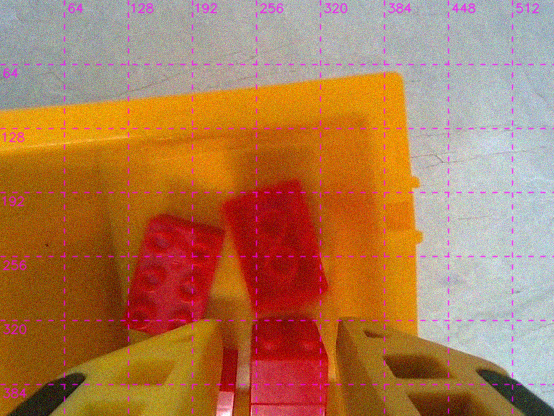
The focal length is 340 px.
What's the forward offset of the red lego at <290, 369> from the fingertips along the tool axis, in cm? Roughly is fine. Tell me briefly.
2 cm along the approach axis.
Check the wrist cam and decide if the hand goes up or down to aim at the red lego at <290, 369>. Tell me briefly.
Should be down.
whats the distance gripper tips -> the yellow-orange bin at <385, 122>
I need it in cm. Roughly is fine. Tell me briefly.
About 6 cm.
